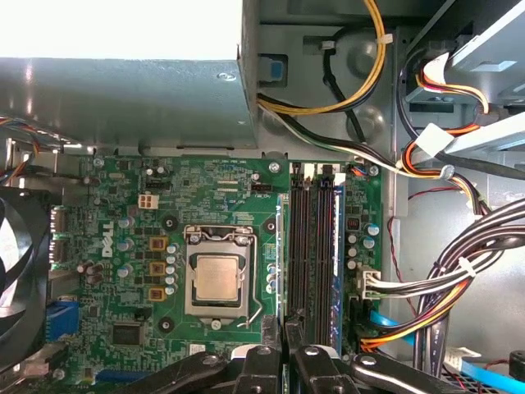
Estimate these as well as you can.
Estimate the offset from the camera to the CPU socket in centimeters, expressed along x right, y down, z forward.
-2.9, 3.7, 23.6
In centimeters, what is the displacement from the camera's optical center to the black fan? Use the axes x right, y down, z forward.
-13.0, 0.4, 17.7
